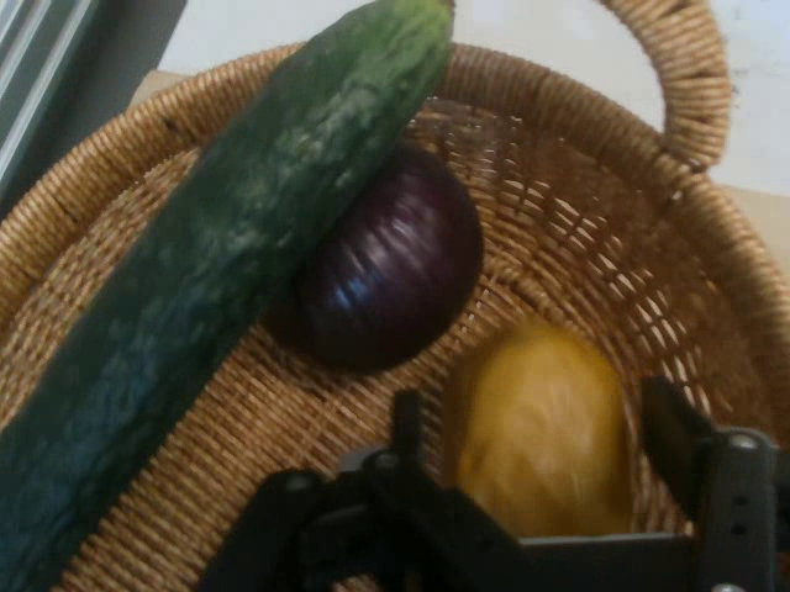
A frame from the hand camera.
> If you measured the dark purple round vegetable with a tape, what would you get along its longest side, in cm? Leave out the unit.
7.4
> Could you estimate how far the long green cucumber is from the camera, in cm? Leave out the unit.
19.6
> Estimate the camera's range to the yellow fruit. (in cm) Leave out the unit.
19.9
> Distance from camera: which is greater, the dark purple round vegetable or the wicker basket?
wicker basket
